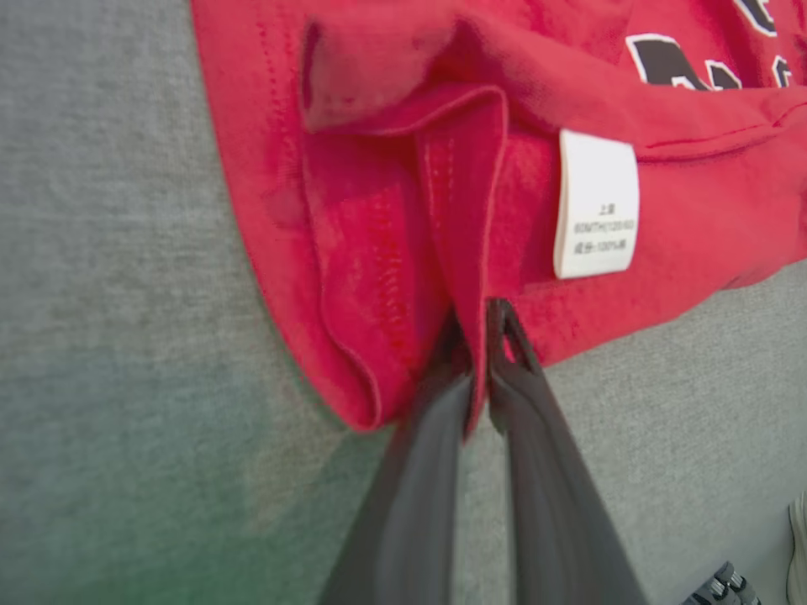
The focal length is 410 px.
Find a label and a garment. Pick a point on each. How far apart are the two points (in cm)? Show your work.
Label: pixel (601, 187), depth ≈ 9.4 cm
Garment: pixel (395, 106), depth ≈ 8.1 cm
Offset in the image plane ≈ 4.7 cm
Depth offset = 9.4 - 8.1 = 1.3 cm
Total distance = √(offset in the image plane² + depth offset²) = √(4.7² + 1.3²) = 4.9 cm
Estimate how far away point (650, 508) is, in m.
0.133
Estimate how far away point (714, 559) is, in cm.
15.9
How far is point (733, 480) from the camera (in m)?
0.162
